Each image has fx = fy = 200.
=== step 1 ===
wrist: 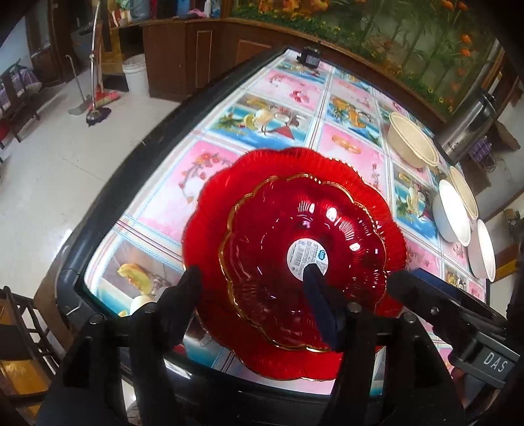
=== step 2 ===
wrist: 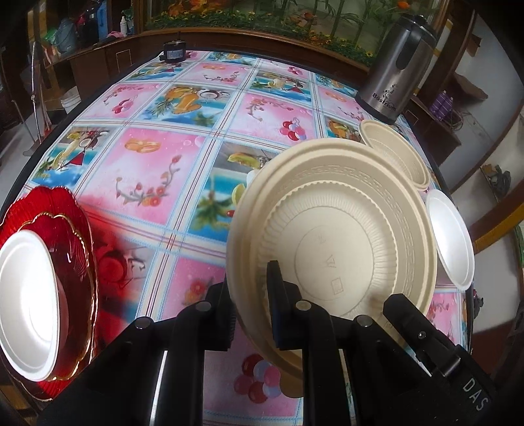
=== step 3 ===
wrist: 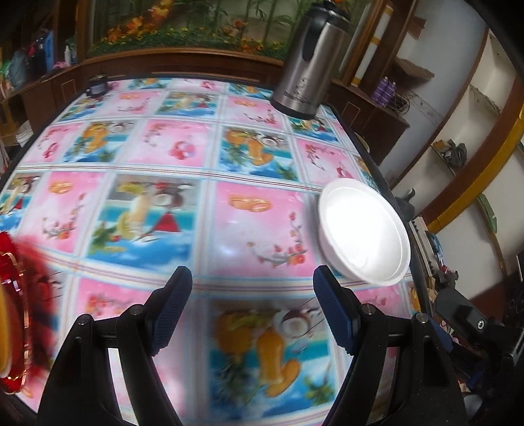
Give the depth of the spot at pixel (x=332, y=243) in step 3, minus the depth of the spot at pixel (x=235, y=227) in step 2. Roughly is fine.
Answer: 9 cm
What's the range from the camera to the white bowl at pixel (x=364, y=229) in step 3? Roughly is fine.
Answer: 26 cm
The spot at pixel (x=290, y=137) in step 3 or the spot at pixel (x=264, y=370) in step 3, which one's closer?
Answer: the spot at pixel (x=264, y=370) in step 3
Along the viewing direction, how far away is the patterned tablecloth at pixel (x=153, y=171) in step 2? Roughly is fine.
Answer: 20 cm
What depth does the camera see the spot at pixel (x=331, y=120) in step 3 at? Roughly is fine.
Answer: 50 cm
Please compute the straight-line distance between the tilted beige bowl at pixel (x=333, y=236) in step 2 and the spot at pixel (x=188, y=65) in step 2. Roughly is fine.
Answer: 49 cm
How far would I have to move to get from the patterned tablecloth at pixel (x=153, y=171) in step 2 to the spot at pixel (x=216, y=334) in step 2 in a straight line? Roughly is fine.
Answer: 19 cm
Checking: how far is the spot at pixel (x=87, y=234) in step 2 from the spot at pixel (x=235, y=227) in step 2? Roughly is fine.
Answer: 12 cm
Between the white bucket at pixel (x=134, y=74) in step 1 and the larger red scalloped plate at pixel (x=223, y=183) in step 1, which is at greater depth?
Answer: the white bucket
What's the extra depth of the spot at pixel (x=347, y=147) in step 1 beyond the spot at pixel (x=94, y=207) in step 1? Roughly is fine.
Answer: 11 cm
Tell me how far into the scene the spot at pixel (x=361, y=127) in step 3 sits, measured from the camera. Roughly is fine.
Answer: 118 cm
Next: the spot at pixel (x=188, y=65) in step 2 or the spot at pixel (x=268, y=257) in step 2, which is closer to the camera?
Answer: the spot at pixel (x=268, y=257) in step 2
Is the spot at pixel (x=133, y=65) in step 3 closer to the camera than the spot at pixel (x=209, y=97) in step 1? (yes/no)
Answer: no
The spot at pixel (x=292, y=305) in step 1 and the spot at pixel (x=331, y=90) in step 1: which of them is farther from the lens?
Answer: the spot at pixel (x=331, y=90) in step 1
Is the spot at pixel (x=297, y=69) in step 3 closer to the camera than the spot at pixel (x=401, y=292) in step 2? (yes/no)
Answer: no
